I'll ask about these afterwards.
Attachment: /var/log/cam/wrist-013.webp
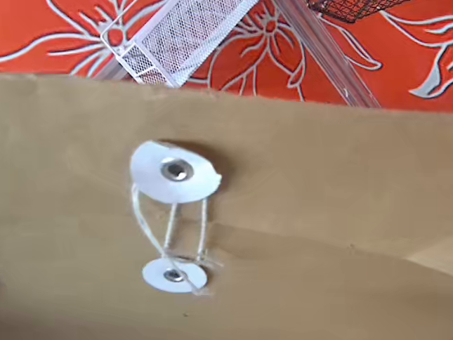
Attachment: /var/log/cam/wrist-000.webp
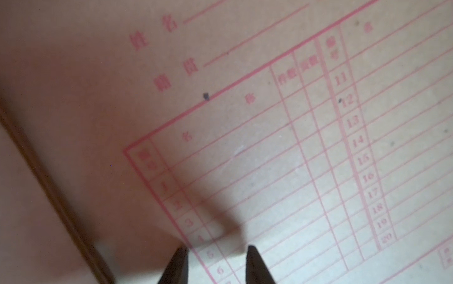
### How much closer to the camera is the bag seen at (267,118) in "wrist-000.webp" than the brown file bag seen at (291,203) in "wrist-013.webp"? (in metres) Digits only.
0.037

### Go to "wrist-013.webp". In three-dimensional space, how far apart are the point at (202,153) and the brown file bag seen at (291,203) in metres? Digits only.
0.027

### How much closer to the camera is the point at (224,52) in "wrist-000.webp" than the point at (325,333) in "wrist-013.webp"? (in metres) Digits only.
0.131

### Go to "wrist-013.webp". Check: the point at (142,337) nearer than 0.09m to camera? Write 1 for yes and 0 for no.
0

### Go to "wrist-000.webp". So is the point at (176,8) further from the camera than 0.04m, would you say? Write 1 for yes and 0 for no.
1

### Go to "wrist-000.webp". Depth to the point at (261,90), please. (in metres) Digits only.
0.083

